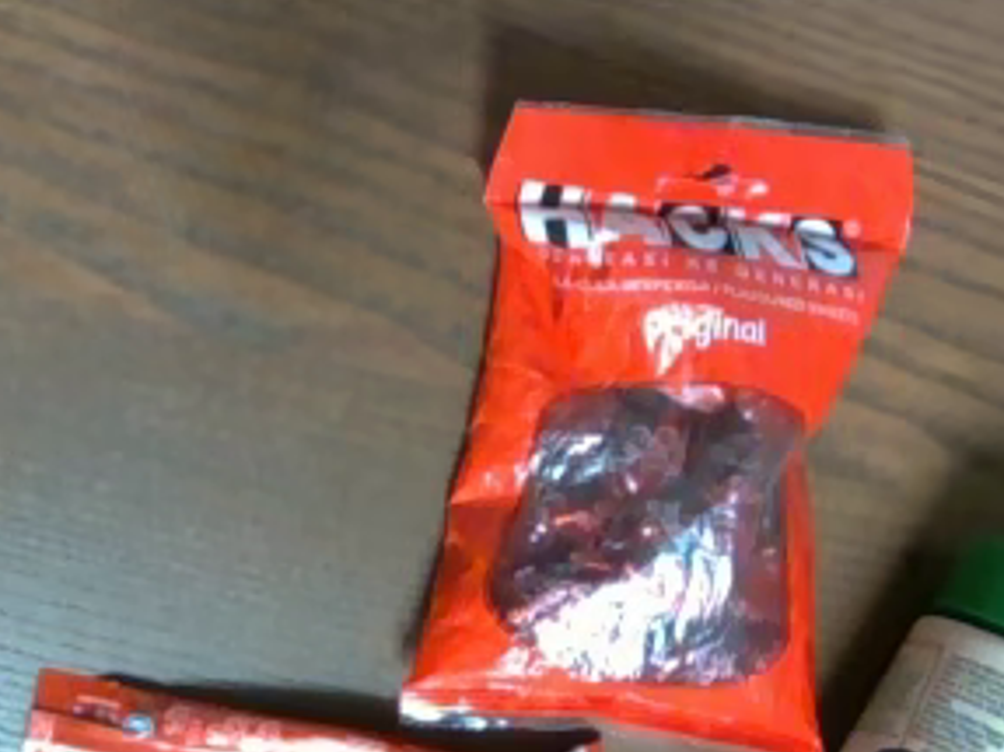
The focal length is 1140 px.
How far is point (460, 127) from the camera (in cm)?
30.1
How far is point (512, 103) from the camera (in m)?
0.30
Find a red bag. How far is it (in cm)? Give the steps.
Location: (701, 232)
Edge pixels: (613, 721), (712, 121)
Apparent size = sqrt((712 - 613)^2 + (721 - 121)^2) = 608 px
True size ≈ 15.1 cm
Depth = focal length * true size / apparent size = 1140 * 15.1 / 608 = 28.3 cm
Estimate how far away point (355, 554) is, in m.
0.30
